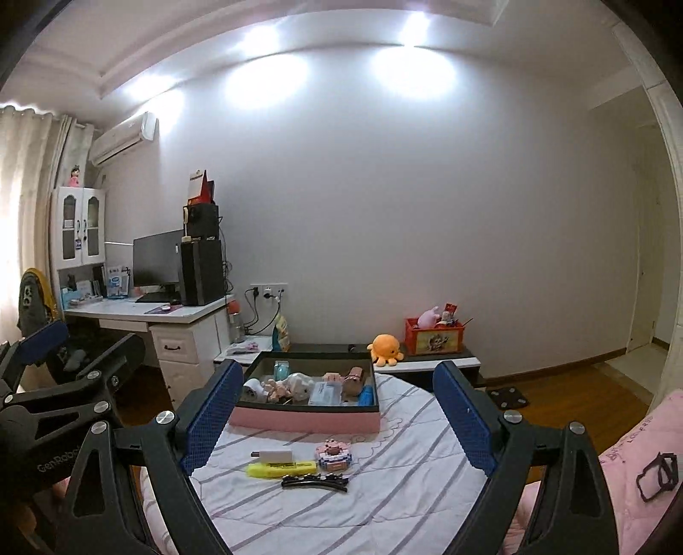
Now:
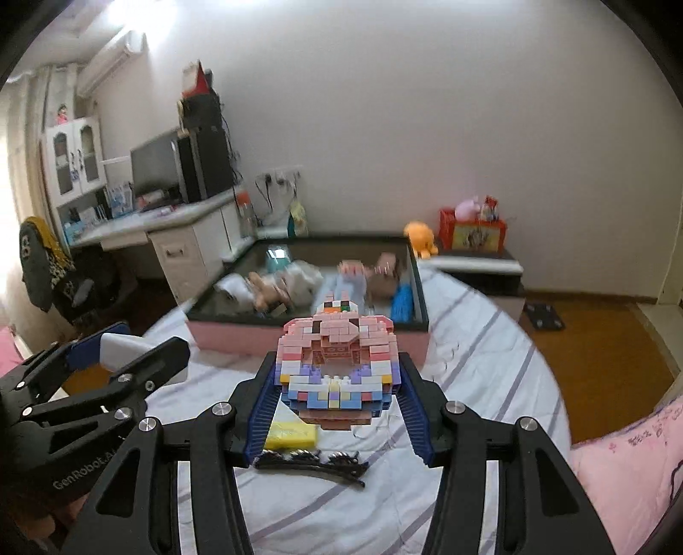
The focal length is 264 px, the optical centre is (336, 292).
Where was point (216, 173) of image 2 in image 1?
[212, 281]
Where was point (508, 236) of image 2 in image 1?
[466, 336]
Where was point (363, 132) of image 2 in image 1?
[339, 253]
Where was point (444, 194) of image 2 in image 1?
[408, 306]
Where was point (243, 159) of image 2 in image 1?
[234, 269]
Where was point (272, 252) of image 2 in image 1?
[278, 365]
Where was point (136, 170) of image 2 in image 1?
[137, 259]
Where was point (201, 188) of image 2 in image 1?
[199, 293]
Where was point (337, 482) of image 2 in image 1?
[331, 490]
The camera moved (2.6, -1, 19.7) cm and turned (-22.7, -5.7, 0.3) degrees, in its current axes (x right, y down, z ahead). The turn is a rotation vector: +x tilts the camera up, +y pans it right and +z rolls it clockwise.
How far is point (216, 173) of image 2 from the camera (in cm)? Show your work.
Match in image 1: (212, 281)
Lens distortion: too large to triangulate
Estimated depth ~ 115.1 cm
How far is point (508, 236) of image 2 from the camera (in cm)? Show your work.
Match in image 1: (466, 336)
Lens distortion: too large to triangulate
Estimated depth ~ 127.7 cm
